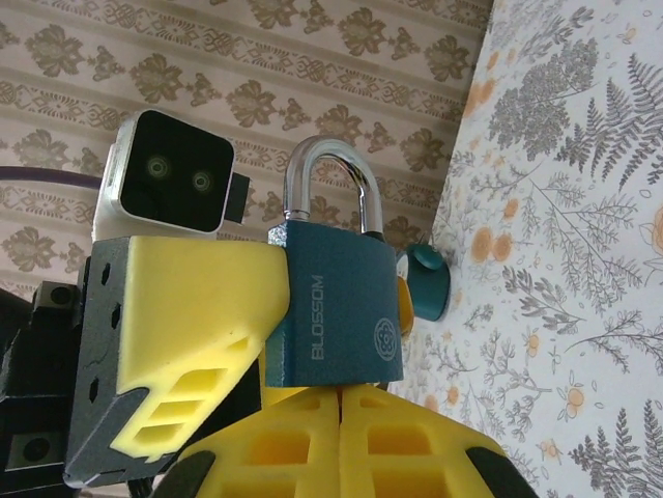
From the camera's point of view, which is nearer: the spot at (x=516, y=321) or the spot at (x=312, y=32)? the spot at (x=516, y=321)
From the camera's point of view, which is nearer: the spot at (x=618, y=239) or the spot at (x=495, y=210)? the spot at (x=618, y=239)
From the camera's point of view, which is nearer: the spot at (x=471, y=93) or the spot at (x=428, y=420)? the spot at (x=428, y=420)
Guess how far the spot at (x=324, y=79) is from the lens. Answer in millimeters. ~604 millimetres
